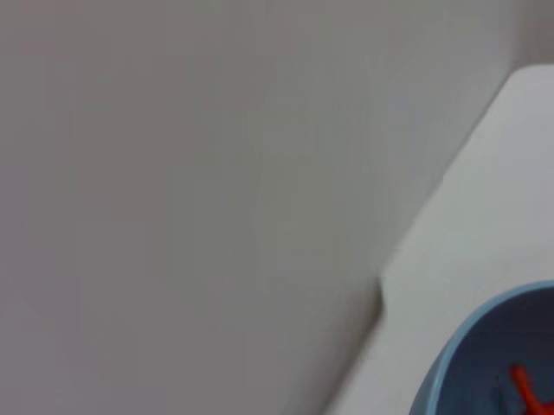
Which one is farther, camera-wise: the spot at pixel (219, 350) or the spot at pixel (339, 151)? Answer in a sentence. It's the spot at pixel (339, 151).
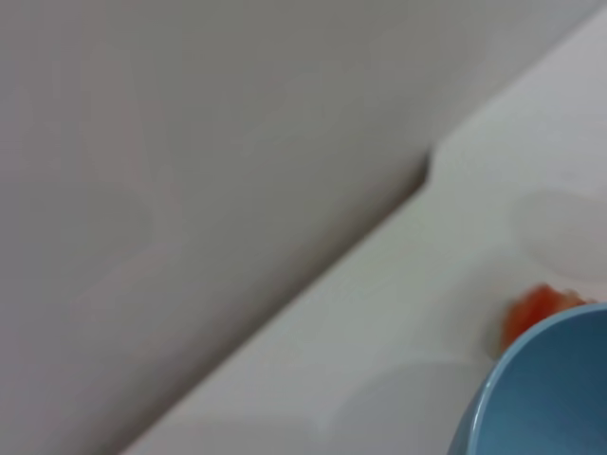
Which one is farther, camera-wise: the spot at pixel (161, 91) or the spot at pixel (105, 372)? Answer in a sentence. It's the spot at pixel (105, 372).
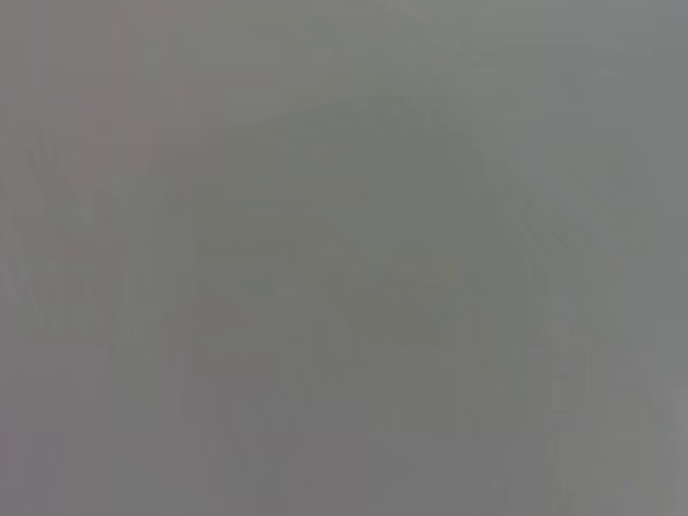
Which one is farther, camera-wise: the spot at pixel (297, 4) or the spot at pixel (113, 174)? Answer in a sentence. It's the spot at pixel (297, 4).
